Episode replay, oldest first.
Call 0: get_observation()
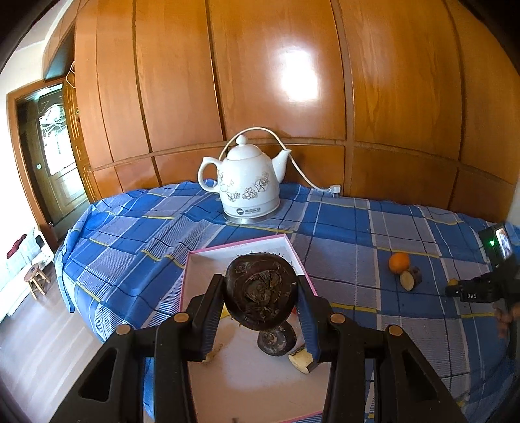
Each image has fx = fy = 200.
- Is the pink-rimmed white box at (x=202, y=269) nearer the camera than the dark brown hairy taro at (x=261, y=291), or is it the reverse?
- the dark brown hairy taro
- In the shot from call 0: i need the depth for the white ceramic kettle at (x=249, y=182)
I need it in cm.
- 42.6 centimetres
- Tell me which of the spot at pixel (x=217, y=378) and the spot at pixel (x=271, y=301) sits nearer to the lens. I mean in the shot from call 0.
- the spot at pixel (x=271, y=301)
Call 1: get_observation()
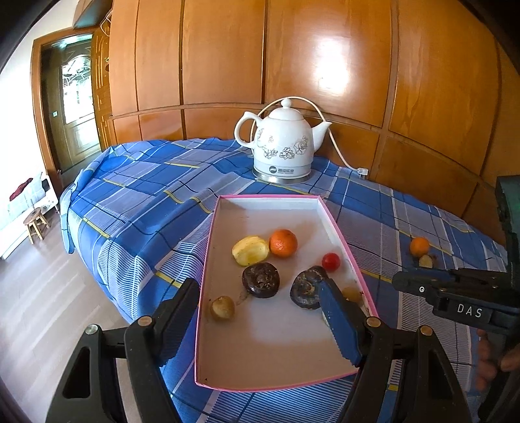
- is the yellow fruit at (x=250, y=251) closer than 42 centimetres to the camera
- yes
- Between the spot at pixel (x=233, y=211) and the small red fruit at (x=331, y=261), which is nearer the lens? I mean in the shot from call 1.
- the small red fruit at (x=331, y=261)
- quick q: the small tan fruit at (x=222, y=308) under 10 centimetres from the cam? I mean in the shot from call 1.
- no
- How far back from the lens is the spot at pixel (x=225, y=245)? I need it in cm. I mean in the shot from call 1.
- 29.4 centimetres
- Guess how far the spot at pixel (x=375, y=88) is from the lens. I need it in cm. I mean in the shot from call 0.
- 36.0 centimetres
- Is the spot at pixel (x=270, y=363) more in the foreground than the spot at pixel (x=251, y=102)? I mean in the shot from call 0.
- yes
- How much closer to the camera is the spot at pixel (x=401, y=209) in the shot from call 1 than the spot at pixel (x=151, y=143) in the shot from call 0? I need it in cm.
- 30.2 centimetres
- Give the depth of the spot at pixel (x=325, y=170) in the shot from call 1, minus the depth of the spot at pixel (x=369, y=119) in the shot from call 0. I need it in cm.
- 13.4 centimetres
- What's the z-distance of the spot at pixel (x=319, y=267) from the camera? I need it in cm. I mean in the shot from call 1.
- 21.6 centimetres
